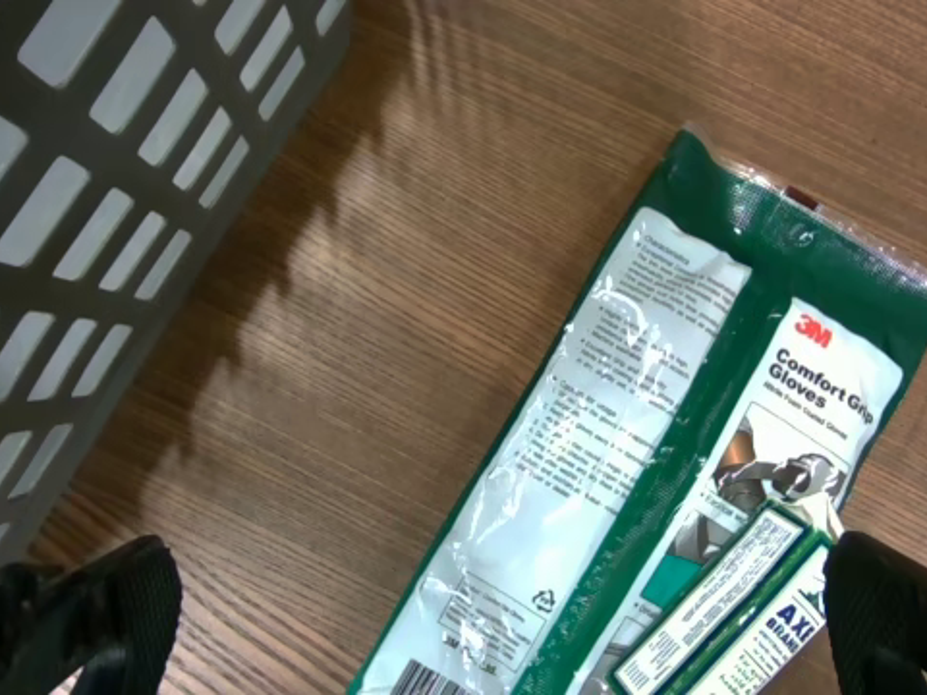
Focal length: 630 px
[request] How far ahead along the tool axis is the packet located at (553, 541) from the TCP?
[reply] Around 10.6 cm.
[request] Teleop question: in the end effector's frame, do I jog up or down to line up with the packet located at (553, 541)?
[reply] Down.
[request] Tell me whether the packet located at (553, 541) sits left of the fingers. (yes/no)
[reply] No.
